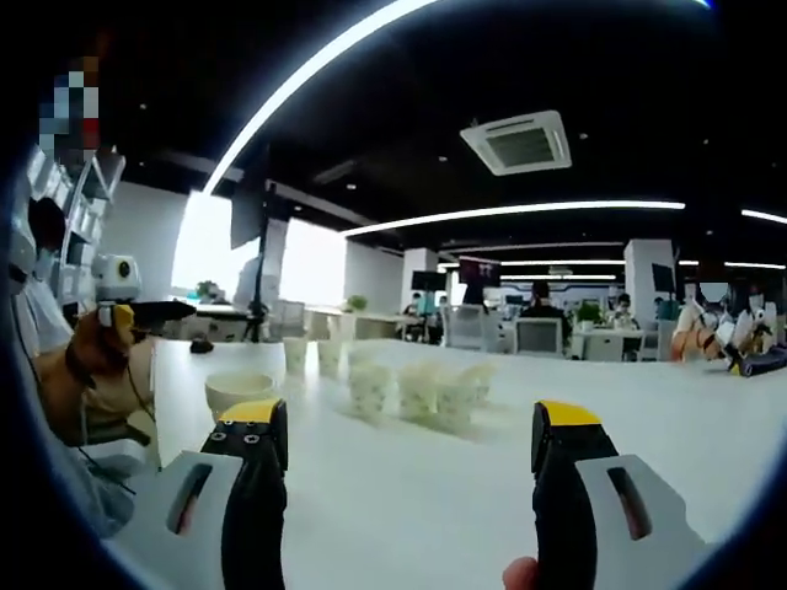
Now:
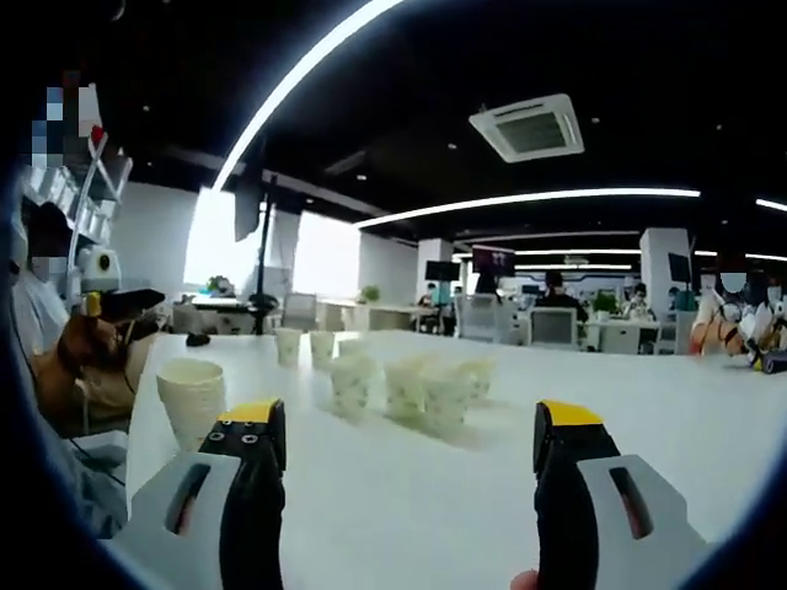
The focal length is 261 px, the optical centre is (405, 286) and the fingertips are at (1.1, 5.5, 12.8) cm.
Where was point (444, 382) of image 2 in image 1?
[455, 386]
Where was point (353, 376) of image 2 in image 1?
[372, 383]
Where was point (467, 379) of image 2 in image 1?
[473, 383]
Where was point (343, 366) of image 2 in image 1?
[363, 374]
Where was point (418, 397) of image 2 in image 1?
[430, 400]
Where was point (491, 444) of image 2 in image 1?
[491, 443]
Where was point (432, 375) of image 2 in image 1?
[444, 380]
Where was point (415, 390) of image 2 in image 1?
[428, 394]
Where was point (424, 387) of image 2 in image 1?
[439, 391]
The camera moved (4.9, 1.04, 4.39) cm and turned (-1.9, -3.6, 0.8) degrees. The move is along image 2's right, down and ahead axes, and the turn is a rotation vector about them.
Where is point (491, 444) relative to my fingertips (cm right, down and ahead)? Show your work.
Same point in image 1: (491, 443)
Lens distortion: too large to triangulate
Depth by eye ≈ 27.5 cm
Right of the camera ≈ 10.9 cm
Down from the camera ≈ 20.1 cm
From the fingertips = (right, down, depth) - fingertips = (10.9, 20.1, 27.5) - (1.1, 5.5, 12.8) = (9.8, 14.6, 14.7) cm
Between the fingers? no
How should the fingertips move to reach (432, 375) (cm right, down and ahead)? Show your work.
Same point in image 1: (444, 380)
Lens distortion: small
With the camera's turn undone = (444, 380) rotated by (1.9, 3.6, -0.8) degrees = (462, 371)
Disparity in x = 462 - 432 = 30 px
Pixels from centre = 462 - 405 = 57 px
Depth = (focal length · move right - pixels from centre · move ahead) / disparity = (261 · 4.9 - 57 · 4.39) / 30 = (1278.9 - 250.23) / 30 = 1028.67 / 30 = 34.3 cm
Right of the camera ≈ 3.7 cm
Down from the camera ≈ 12.2 cm
From the fingertips = (right, down, depth) - fingertips = (3.7, 12.2, 34.3) - (1.1, 5.5, 12.8) = (2.6, 6.7, 21.5) cm
Between the fingers? no
